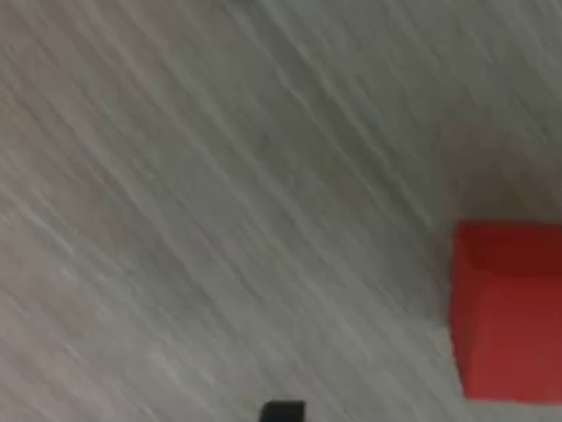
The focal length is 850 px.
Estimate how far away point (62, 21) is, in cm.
16.0
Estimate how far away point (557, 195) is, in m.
0.17
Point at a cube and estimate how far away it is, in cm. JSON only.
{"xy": [533, 296], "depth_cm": 14.9}
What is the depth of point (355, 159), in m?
0.17
